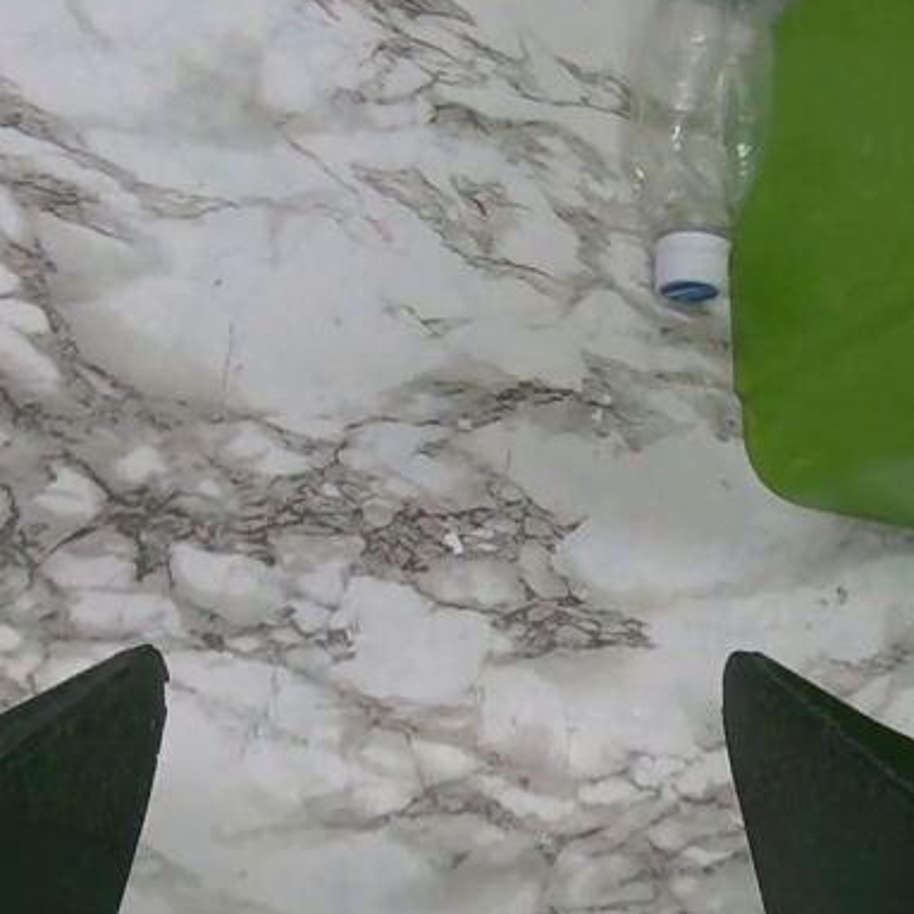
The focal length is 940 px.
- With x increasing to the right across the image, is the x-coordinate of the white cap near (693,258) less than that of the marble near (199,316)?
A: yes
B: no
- B
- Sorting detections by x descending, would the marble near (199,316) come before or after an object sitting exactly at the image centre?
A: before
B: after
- B
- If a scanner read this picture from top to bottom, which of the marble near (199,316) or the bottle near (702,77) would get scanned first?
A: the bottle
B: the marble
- A
